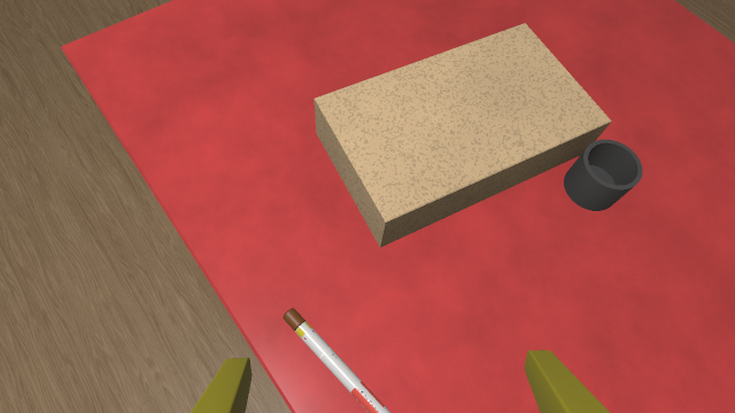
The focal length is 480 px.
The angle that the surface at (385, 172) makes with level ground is 0 degrees.
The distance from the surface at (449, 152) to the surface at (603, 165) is 0.137 m.
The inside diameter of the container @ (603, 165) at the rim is 0.036 m.
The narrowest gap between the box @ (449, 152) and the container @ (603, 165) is 0.006 m.
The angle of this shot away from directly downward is 27 degrees.
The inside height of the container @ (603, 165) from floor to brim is 0.030 m.
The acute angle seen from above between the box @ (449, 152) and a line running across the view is 27 degrees.
